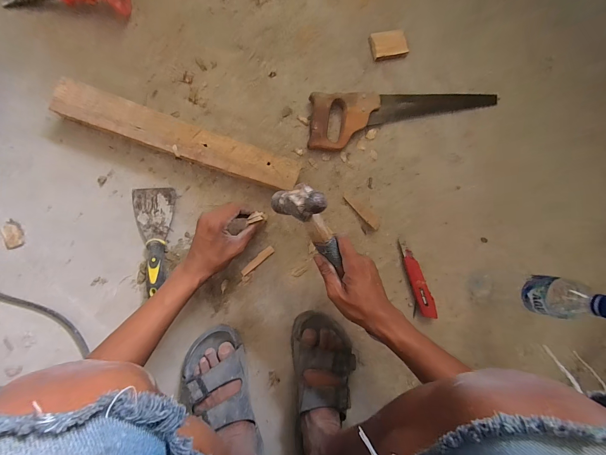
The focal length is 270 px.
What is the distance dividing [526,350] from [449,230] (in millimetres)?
331

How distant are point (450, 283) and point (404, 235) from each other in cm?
14.6

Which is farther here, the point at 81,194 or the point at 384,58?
the point at 384,58

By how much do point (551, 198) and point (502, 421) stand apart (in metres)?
0.687

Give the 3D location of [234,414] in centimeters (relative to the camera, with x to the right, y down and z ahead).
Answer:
(-11.0, 29.8, 43.5)

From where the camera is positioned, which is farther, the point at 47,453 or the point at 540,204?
the point at 540,204

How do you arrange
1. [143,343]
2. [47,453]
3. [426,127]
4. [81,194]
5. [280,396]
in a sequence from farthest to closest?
[426,127], [280,396], [81,194], [143,343], [47,453]

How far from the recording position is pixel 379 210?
55.5cm

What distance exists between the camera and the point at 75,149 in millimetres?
465

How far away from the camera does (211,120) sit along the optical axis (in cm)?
50.7

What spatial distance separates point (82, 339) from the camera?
1.500ft

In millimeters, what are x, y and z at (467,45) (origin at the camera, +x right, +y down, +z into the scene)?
(365, -405, 606)

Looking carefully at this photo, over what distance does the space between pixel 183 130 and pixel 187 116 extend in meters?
0.053

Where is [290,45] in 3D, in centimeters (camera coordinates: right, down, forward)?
(-2.4, -35.6, 53.5)

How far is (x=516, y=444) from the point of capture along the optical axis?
0.432ft

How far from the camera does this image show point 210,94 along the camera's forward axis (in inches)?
20.01

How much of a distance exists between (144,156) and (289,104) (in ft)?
0.931

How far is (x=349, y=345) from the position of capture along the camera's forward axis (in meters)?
0.521

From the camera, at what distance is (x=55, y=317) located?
457 mm

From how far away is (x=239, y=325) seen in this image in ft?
1.655

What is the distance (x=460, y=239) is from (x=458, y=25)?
474 millimetres

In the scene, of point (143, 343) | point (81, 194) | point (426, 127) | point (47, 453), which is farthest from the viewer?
point (426, 127)

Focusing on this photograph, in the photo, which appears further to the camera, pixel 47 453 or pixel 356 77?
pixel 356 77
